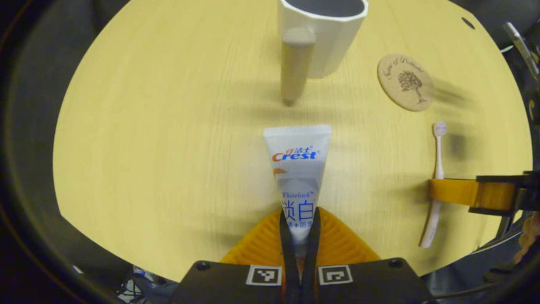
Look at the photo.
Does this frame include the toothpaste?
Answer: Yes.
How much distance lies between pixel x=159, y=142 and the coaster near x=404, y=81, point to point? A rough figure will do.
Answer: ~36 cm.
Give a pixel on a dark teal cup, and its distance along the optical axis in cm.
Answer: I don't see the dark teal cup anywhere in the frame.
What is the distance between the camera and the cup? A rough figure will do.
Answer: ~14 cm.
